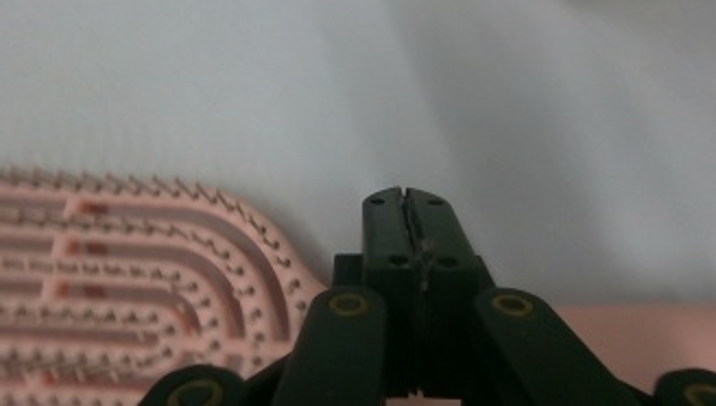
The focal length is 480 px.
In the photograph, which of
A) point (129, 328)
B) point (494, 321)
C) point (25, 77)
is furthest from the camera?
point (25, 77)

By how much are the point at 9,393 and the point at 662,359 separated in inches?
5.12

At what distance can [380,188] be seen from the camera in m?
0.125

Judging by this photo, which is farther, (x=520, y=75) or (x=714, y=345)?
(x=520, y=75)

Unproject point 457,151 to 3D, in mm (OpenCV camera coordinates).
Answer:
(27, -14, 128)

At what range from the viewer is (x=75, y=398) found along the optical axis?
0.088 metres

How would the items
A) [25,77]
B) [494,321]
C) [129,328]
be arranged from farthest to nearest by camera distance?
[25,77], [129,328], [494,321]

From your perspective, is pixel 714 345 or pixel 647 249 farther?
pixel 647 249

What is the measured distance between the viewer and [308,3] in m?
0.131

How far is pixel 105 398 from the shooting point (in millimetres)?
89

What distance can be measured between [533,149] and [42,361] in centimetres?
12.4

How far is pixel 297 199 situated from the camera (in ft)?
0.400

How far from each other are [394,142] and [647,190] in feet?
0.234

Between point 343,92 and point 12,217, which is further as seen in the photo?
point 343,92

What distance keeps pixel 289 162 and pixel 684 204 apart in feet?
0.357

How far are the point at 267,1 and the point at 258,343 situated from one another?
0.299 feet

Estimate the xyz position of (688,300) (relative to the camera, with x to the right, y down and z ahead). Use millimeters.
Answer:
(88, 26, 126)

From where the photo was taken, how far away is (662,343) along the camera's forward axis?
0.333ft

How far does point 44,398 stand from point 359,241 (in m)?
0.073

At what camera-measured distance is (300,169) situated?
0.405 ft

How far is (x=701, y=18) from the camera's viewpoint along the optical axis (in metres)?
0.141

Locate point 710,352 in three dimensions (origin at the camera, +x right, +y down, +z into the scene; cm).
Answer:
(7.6, 3.2, 10.3)

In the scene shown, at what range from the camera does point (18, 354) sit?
89mm
